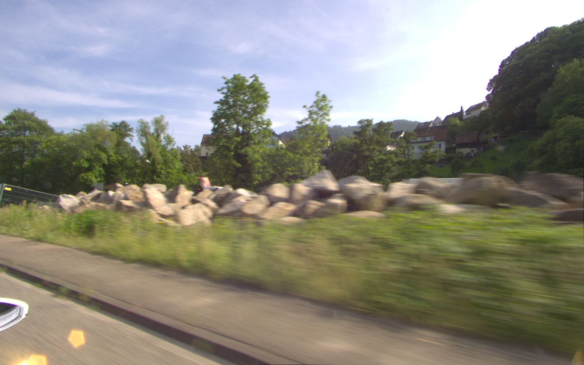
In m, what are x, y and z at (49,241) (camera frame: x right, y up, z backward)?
(-6.72, -1.42, -8.25)

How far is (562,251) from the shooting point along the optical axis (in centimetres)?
348

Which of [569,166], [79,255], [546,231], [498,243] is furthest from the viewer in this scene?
[569,166]

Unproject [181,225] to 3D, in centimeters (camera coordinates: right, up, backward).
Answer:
(-292, -95, -784)

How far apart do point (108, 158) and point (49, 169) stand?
33.7 ft

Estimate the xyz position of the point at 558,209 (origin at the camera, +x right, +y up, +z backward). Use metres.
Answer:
(5.26, -0.41, -5.91)

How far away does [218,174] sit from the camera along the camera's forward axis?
113 feet

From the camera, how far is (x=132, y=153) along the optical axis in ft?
129

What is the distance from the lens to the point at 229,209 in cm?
1003

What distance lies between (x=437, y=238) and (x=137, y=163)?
47.6m

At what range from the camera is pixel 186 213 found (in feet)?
31.3

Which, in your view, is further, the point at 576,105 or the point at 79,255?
the point at 576,105

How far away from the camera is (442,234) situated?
13.2 feet

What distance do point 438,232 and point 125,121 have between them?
1817 inches

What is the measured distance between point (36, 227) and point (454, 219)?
1259 centimetres

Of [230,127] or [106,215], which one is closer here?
[106,215]

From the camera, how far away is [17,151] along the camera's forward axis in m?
40.2

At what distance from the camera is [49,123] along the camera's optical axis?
45442mm

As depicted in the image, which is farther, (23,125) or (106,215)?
(23,125)

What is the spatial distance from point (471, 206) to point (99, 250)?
26.8ft

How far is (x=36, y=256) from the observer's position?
20.8 ft

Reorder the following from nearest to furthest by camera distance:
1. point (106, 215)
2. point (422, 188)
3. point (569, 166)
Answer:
1. point (422, 188)
2. point (106, 215)
3. point (569, 166)

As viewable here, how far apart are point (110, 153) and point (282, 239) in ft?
120
